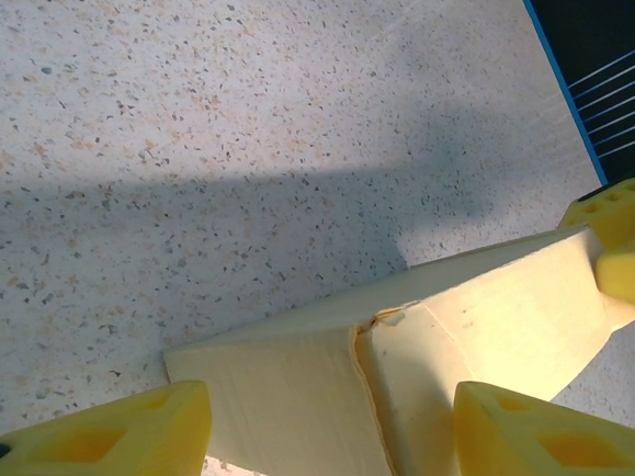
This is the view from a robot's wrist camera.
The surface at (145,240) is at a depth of 16.8 centimeters.
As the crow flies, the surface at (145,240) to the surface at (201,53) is 10.5 centimeters.
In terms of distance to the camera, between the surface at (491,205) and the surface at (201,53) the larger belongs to the surface at (491,205).
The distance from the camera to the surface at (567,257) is 15.5 centimeters.
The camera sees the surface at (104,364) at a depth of 14.6 centimeters.
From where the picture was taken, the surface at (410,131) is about 30.7 centimeters away.
